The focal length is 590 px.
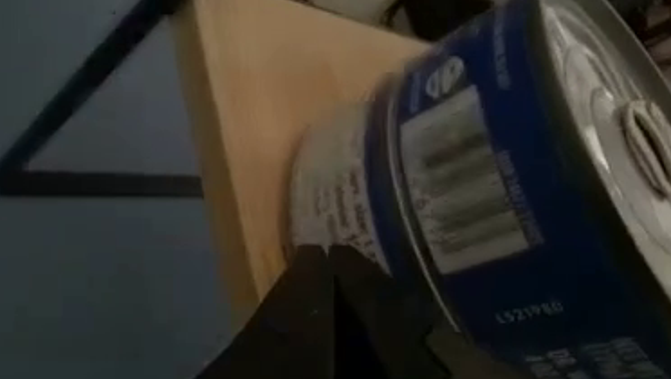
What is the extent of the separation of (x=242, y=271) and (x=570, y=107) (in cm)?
6.7

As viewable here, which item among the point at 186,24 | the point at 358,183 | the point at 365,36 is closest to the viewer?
the point at 358,183

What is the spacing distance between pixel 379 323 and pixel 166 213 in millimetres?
226

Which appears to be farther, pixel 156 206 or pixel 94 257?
pixel 156 206

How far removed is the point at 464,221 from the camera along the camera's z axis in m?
0.101

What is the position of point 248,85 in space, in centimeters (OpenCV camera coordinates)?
(-2.1, -2.5, 13.7)

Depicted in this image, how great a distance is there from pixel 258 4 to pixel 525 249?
9.6 cm

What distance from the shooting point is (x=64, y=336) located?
8.89 inches

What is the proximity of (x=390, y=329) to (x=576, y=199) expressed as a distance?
3.6 cm

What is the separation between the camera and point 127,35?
15.5cm

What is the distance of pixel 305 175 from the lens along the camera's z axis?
0.425ft

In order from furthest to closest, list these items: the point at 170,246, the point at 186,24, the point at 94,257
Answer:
1. the point at 170,246
2. the point at 94,257
3. the point at 186,24

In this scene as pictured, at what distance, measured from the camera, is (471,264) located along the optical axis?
10.1 cm

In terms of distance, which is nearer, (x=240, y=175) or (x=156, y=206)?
(x=240, y=175)

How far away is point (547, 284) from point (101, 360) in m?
0.197

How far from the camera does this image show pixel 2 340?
0.209 metres

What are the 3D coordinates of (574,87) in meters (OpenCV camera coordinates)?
(0.040, -0.017, 0.104)

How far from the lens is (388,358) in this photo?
68mm

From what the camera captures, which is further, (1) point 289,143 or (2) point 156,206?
(2) point 156,206

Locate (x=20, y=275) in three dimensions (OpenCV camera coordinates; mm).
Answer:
(-125, 34, 221)

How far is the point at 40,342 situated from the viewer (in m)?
0.218

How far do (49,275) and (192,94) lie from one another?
13.9 centimetres

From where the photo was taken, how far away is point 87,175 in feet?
0.848
